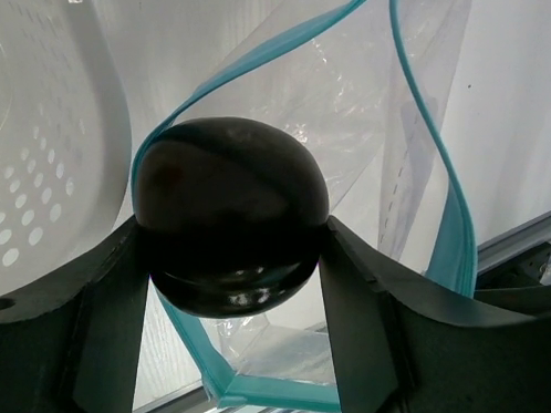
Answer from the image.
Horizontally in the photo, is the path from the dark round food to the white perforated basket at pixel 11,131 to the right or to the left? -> left
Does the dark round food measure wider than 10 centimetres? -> No.
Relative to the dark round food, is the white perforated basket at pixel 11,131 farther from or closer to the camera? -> farther
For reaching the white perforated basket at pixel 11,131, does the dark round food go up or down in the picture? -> up
